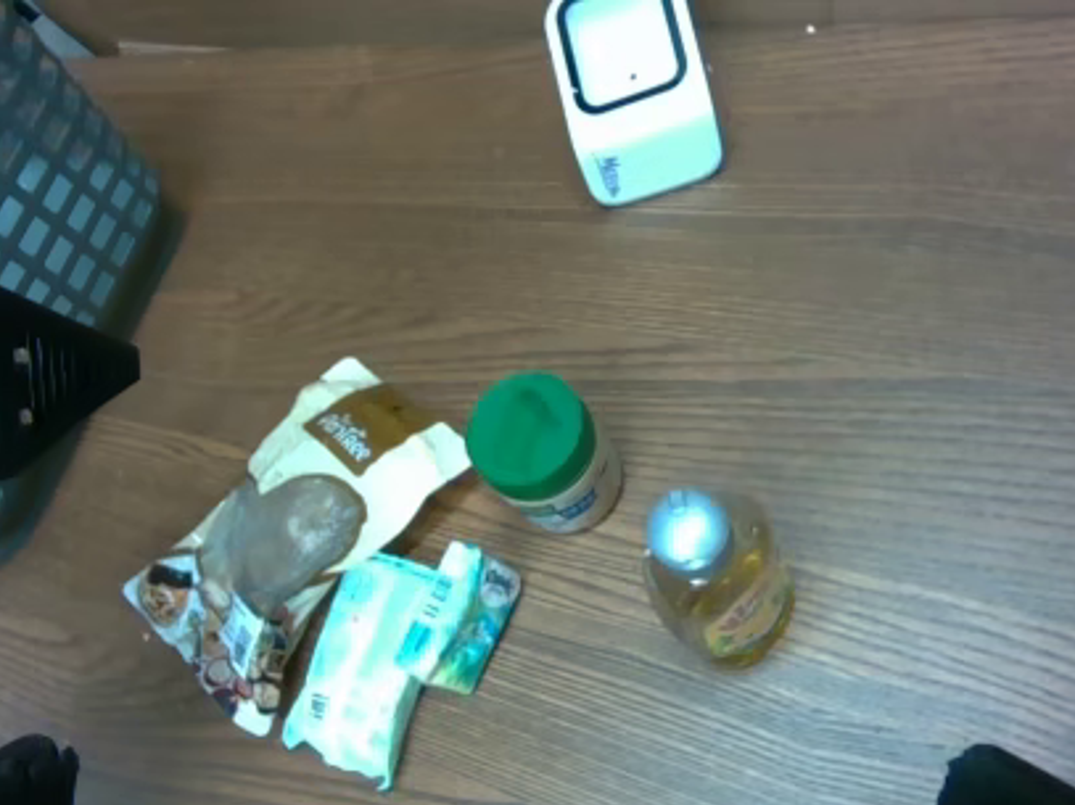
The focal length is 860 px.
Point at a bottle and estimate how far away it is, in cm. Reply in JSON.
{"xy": [719, 584], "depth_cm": 33.2}
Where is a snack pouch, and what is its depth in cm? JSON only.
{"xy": [357, 457], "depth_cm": 53.3}
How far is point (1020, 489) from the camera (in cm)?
43.0
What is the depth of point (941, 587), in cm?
42.6
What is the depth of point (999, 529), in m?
0.427
